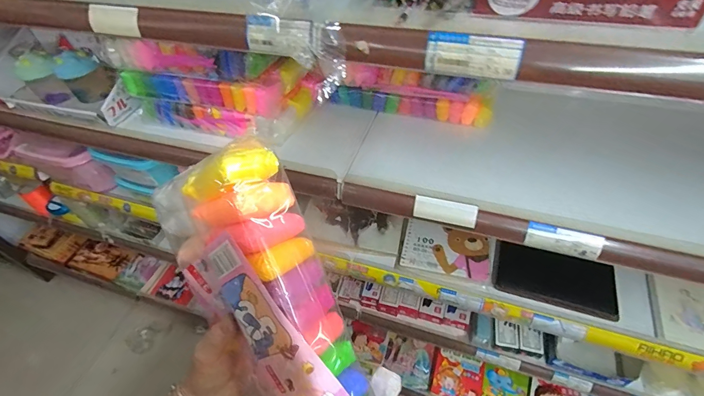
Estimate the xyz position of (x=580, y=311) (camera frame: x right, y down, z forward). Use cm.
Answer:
(41.6, 20.6, 65.6)

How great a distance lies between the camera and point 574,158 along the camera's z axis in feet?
2.28

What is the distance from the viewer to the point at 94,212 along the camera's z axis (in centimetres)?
122.1

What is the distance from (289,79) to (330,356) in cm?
49.2

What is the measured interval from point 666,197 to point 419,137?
446 mm

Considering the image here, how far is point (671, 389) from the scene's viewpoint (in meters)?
0.79

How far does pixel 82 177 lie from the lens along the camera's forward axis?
900 millimetres

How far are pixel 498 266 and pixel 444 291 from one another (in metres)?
0.12

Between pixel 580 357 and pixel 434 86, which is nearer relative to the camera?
pixel 434 86

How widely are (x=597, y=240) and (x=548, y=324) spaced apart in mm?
265

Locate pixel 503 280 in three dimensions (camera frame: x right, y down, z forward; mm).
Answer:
(298, 163, 707)

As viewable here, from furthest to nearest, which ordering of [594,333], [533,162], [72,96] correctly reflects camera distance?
[72,96]
[533,162]
[594,333]

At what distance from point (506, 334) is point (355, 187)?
1.888 feet

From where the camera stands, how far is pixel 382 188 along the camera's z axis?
572 mm

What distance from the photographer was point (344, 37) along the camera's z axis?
38.4 cm

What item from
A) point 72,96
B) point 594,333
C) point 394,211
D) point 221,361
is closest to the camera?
point 221,361

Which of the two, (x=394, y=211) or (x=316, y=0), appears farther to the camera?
(x=394, y=211)

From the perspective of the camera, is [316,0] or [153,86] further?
[153,86]

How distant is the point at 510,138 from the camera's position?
0.74 m

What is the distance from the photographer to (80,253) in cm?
155.1

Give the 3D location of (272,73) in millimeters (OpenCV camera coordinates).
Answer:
(-133, -210, 606)

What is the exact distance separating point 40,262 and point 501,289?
1862 mm

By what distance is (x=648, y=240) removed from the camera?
453mm
